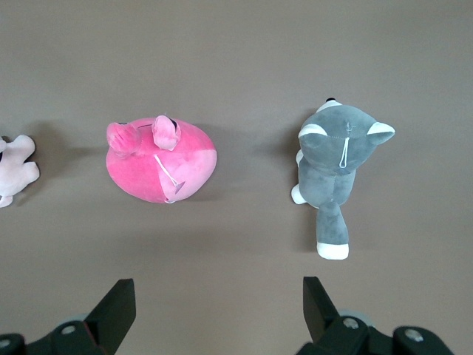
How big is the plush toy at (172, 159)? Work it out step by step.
Real size ≈ 18.1 cm
Edge pixels: (106, 159), (216, 159)
Size in the image = 216 − 106 = 110 px
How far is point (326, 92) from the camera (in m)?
0.56
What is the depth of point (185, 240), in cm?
59.2
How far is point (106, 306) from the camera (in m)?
0.12
